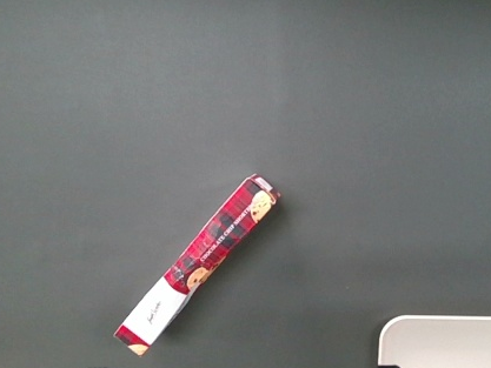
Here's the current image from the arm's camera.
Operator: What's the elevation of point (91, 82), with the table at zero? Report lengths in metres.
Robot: 0.000
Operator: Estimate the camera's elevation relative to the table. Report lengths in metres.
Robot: 0.560
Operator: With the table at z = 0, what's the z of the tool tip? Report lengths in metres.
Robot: 0.407
